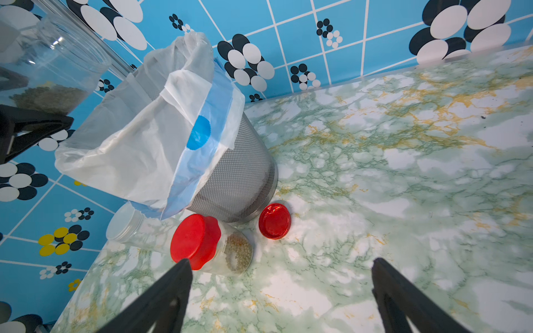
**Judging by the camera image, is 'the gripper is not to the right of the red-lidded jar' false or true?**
false

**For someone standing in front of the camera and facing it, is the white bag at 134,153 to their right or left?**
right

